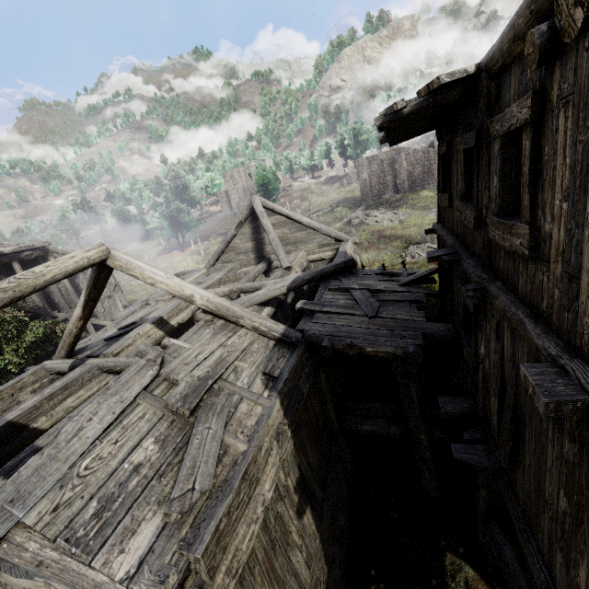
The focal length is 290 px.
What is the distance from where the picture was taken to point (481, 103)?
3.86 m

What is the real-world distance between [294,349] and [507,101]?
17.3ft

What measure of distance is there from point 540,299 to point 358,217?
32.4 m

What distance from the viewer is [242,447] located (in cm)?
444

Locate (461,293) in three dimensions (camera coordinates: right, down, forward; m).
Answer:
(3.37, -0.03, 5.94)

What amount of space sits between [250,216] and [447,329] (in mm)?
11809

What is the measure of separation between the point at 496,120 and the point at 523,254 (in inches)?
65.0

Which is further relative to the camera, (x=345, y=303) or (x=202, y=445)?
(x=345, y=303)

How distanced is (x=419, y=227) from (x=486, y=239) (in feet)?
88.4

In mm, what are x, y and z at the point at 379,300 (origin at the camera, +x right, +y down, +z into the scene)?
(2412, 169, 8344)

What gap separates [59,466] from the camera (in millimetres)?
3596

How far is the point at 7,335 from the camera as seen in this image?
14.2 metres

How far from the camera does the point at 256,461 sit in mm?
4355

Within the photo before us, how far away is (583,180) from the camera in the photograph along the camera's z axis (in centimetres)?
201

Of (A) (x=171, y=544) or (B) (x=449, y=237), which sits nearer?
(A) (x=171, y=544)

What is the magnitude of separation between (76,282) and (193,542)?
28830mm

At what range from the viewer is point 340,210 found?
4628 centimetres

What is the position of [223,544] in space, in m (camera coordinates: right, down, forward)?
(-0.85, 2.97, 3.51)

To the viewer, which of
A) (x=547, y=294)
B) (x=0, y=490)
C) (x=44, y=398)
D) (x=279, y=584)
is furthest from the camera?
(x=44, y=398)

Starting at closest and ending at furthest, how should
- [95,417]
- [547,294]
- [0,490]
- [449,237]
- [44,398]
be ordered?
[547,294] → [0,490] → [95,417] → [449,237] → [44,398]

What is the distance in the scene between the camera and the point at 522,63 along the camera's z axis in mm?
2789

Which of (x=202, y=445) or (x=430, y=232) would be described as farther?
(x=430, y=232)

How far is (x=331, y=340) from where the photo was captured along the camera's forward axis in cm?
688
